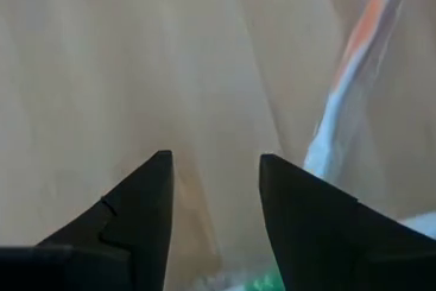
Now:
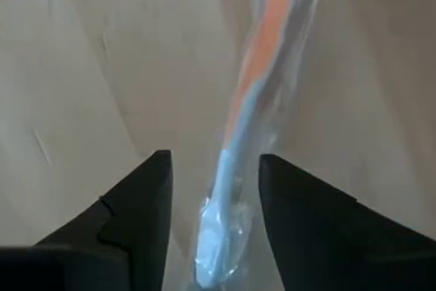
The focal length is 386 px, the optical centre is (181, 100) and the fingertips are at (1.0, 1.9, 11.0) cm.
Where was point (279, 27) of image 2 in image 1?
[374, 23]
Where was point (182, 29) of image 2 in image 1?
[306, 21]
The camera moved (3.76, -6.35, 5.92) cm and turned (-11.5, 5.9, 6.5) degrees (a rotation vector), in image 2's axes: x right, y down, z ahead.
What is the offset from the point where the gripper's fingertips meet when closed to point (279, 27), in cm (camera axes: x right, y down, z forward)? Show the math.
Match in image 1: (374, 23)
Lens distortion: small
Without the rotation = (374, 23) rotated by (11.5, -5.9, -6.5) degrees = (323, -77)
Shift in y = -77 - 27 = -104 px
Pixels from centre = -77 - 100 = -177 px
Depth = (focal length * move down - pixels from centre * move ahead) / shift = (386 * (-6.35) - (-177) * 5.92) / (-104) = (-2451.1 - (-1047.84)) / (-104) = -1403.26 / (-104) = 13.5 cm
Right of the camera = (x - centre x) * depth / focal length = (279 - 181) * 13.5 / 386 = 3.4 cm
Down from the camera = (y - centre y) * depth / focal length = (27 - 100) * 13.5 / 386 = -2.6 cm
Offset = (right, down, depth) - fingertips = (3.4, -2.6, 13.5) - (1.0, 1.9, 11.0) = (2.4, -4.5, 2.5) cm
Would closing now pinch that exact spot? no
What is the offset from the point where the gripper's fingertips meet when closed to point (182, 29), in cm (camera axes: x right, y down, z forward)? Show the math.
Match in image 1: (306, 21)
Lens distortion: small
Without the rotation = (306, 21) rotated by (11.5, -5.9, -6.5) degrees = (256, -73)
Shift in y = -73 - 29 = -102 px
Pixels from centre = -73 - 100 = -173 px
Depth = (focal length * move down - pixels from centre * move ahead) / shift = (386 * (-6.35) - (-173) * 5.92) / (-102) = (-2451.1 - (-1024.16)) / (-102) = -1426.94 / (-102) = 14.0 cm
Right of the camera = (x - centre x) * depth / focal length = (182 - 181) * 14.0 / 386 = 0.0 cm
Down from the camera = (y - centre y) * depth / focal length = (29 - 100) * 14.0 / 386 = -2.6 cm
Offset = (right, down, depth) - fingertips = (0.0, -2.6, 14.0) - (1.0, 1.9, 11.0) = (-1.0, -4.5, 3.0) cm
Would closing now pinch that exact spot? no
